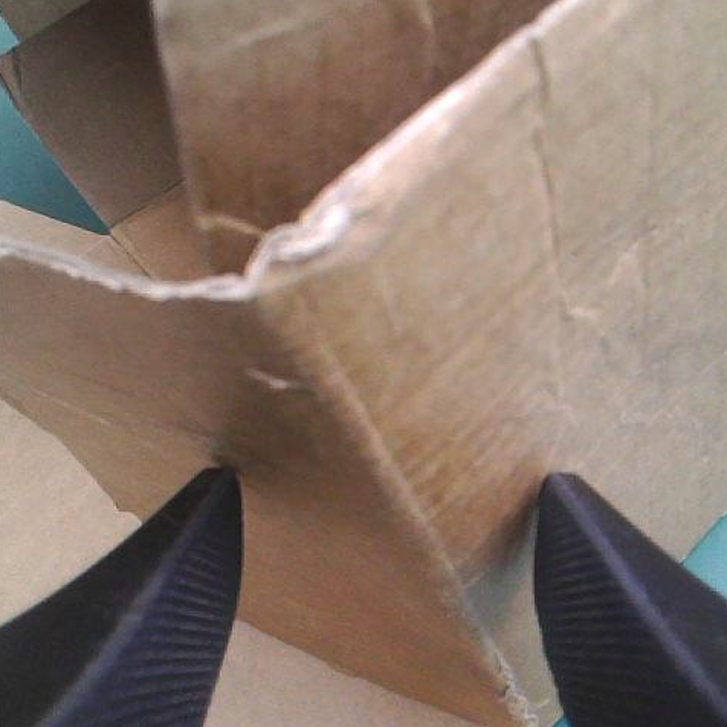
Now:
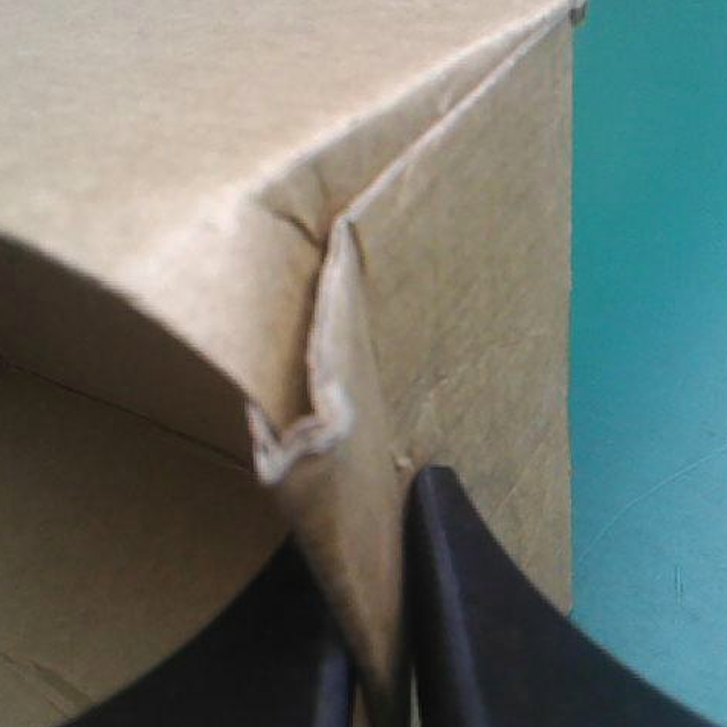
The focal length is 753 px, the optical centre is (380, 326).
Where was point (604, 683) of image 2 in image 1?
on the gripper
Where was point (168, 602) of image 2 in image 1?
hidden
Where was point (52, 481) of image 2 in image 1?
hidden
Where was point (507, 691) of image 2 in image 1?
on the gripper
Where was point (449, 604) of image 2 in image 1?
on the gripper
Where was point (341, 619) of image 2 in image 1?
on the gripper
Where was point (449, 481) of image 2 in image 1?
on the gripper
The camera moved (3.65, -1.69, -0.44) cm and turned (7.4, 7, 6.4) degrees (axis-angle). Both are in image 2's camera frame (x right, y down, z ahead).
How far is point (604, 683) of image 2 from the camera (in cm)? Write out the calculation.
Same point in image 1: it moves with the camera, so can't triangulate
Depth by eye ~ 6.6 cm
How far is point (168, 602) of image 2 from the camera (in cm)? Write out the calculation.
Same point in image 1: hidden, so can't triangulate
Depth by eye ~ 22.5 cm
